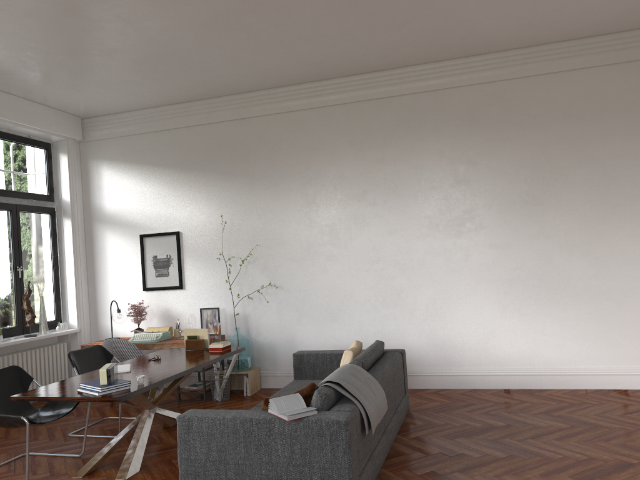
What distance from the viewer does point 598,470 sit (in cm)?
404

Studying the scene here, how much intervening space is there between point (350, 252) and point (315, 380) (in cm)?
187

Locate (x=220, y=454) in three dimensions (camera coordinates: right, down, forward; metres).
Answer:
(-0.67, 1.37, 3.74)

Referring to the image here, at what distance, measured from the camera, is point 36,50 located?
18.7ft

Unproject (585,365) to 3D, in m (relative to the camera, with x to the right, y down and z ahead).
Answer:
(3.03, 1.30, 6.33)

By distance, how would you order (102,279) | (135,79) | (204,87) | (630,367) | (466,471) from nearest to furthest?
(466,471), (630,367), (135,79), (204,87), (102,279)

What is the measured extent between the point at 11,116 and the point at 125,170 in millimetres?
1609

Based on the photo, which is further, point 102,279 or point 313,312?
point 102,279

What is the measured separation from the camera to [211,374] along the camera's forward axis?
767cm

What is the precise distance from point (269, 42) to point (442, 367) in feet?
14.0

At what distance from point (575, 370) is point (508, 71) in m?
3.56

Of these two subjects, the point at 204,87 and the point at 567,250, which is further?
the point at 204,87

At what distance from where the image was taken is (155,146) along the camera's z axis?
7927 mm

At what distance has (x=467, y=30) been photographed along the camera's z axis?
588 centimetres

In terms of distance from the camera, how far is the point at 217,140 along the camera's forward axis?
25.1 ft

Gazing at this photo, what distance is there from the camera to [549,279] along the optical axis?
6441 mm

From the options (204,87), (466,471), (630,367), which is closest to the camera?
(466,471)

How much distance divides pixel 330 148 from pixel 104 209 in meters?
3.54

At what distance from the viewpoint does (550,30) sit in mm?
6031

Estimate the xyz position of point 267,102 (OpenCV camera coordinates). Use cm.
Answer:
(-70, -200, 740)

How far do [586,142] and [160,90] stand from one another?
17.2 ft

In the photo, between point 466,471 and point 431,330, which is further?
point 431,330

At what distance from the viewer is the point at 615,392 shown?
611cm
